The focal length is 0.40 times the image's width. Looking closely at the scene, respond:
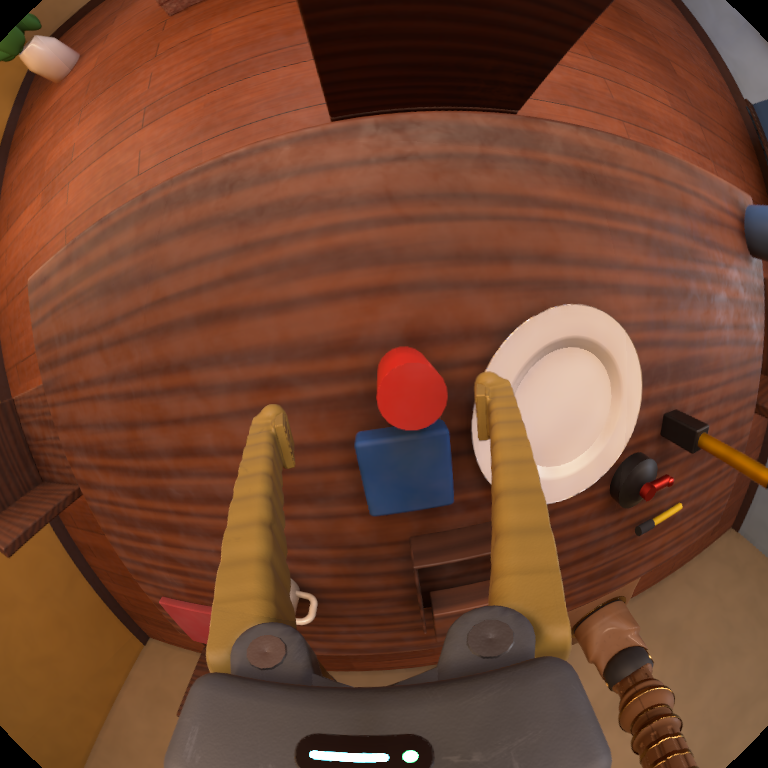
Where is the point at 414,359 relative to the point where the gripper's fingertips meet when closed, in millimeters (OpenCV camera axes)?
(26, -42, 15)

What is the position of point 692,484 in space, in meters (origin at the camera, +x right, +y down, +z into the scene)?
(0.653, 0.213, 0.396)

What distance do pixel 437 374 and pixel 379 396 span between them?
0.158ft

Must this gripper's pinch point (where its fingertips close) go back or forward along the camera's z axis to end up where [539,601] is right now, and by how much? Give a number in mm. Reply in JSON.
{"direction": "back", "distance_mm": 182}

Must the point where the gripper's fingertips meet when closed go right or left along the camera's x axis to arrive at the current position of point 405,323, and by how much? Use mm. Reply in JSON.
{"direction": "right", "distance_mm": 24}

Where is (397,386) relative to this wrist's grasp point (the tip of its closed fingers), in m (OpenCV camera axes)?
(0.012, -0.020, 0.007)

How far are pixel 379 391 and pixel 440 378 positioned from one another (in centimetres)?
4.9

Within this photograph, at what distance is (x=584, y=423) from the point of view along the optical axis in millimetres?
344

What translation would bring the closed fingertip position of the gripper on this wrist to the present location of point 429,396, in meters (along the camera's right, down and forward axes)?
(0.037, -0.012, 0.009)

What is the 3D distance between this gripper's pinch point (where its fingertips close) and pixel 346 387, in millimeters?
108

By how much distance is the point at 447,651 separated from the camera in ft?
0.138

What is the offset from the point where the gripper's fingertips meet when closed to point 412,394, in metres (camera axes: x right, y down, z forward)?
(0.024, -0.014, 0.008)

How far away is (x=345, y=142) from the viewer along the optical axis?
0.863ft

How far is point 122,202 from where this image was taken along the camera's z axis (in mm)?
899

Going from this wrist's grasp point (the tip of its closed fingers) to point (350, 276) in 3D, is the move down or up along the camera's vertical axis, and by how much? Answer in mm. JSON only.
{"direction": "up", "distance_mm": 132}

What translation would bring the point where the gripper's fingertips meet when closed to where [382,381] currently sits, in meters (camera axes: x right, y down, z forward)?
(0.001, -0.024, 0.005)

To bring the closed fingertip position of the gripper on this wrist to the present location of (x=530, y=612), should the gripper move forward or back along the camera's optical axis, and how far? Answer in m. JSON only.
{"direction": "back", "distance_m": 0.184}

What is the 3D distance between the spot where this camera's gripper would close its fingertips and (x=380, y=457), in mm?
99

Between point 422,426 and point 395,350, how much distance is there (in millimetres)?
93

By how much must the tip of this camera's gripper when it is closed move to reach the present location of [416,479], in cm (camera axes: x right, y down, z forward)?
(3.7, 8.1, 9.0)
